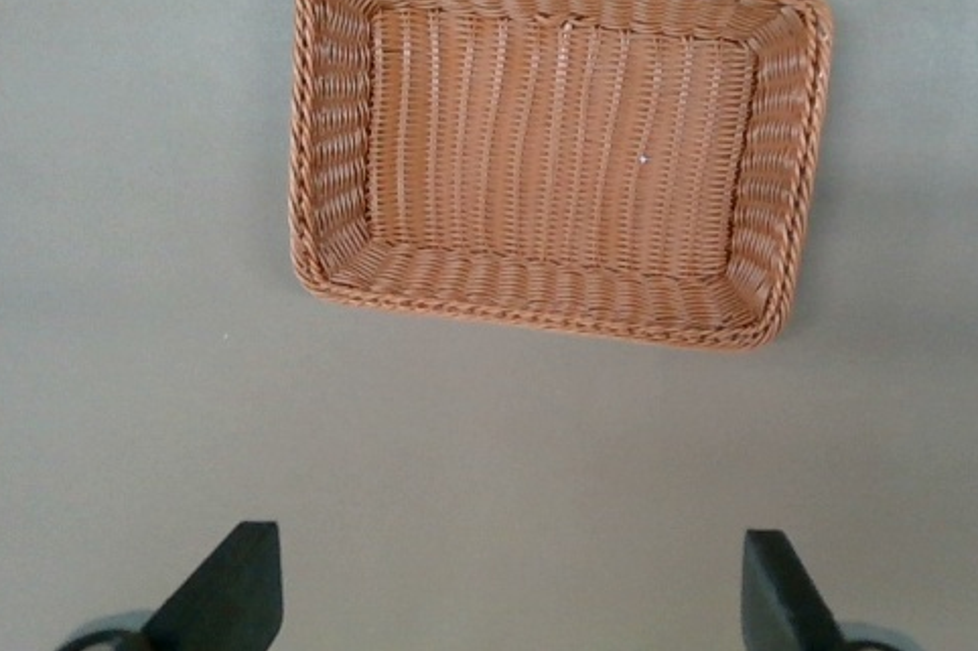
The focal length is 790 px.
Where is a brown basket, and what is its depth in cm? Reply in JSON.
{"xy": [548, 138], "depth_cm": 57.3}
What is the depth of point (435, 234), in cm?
59.3
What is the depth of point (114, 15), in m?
0.571
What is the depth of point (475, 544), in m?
0.650
